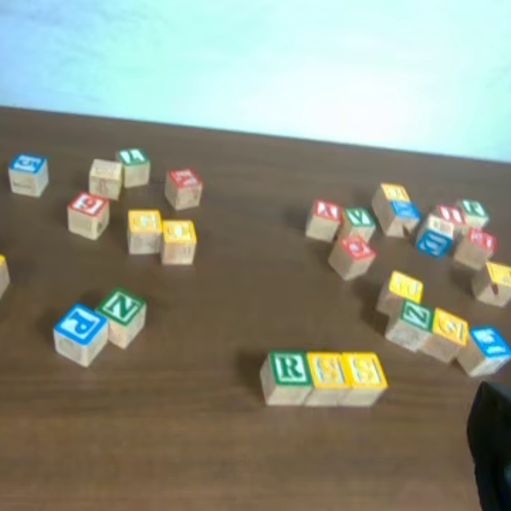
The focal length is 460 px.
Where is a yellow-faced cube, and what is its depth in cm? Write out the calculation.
Location: (494, 286)
Endpoints: (483, 271), (510, 298)
Size in pixels = sqrt((510 - 483)**2 + (298 - 271)**2) = 38 px
Actual size ~ 3.8 cm
Depth = focal length * actual size / size in pixels = 460 * 3.8 / 38 = 46.0 cm
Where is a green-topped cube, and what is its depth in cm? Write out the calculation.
Location: (122, 307)
Endpoints: (102, 302), (139, 330)
Size in pixels = sqrt((139 - 102)**2 + (330 - 302)**2) = 46 px
Actual size ~ 3.8 cm
Depth = focal length * actual size / size in pixels = 460 * 3.8 / 46 = 38.0 cm
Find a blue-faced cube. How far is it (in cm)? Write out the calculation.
Location: (81, 328)
Endpoints: (68, 357), (93, 311)
Size in pixels = sqrt((93 - 68)**2 + (357 - 311)**2) = 52 px
Actual size ~ 3.9 cm
Depth = focal length * actual size / size in pixels = 460 * 3.9 / 52 = 34.5 cm
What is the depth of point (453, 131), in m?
0.690
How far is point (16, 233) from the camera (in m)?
0.445
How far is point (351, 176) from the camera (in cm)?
62.3
